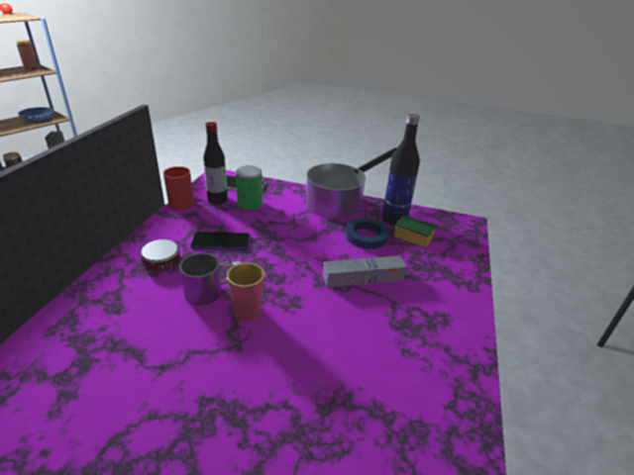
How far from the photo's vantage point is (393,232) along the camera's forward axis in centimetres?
117.4

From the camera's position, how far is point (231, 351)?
807mm

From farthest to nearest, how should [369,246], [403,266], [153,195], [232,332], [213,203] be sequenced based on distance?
[153,195] → [213,203] → [369,246] → [403,266] → [232,332]

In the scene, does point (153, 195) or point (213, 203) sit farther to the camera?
point (153, 195)

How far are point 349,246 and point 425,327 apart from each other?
12.05 inches

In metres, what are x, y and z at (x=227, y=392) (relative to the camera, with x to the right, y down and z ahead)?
(-0.153, 0.265, 0.735)

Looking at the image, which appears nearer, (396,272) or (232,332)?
(232,332)

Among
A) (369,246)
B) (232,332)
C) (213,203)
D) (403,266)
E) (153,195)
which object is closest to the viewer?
(232,332)

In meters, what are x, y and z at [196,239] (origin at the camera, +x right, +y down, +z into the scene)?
(-0.303, 0.006, 1.080)

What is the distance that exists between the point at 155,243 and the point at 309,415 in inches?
21.81

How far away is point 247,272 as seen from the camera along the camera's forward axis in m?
0.87

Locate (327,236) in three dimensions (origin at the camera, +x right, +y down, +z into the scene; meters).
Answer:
(0.028, -0.004, 1.141)

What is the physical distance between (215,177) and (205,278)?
16.32 inches

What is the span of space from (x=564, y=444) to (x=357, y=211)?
124.9 cm

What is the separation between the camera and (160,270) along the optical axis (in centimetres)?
98.0

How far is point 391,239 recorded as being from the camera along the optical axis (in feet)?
3.75

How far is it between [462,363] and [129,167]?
1130 millimetres

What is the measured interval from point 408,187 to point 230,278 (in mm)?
546

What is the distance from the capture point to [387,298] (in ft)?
3.12

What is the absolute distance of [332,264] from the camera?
0.97 m

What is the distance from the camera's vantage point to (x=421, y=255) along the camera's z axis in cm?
109.0

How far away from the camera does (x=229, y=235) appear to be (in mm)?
1106
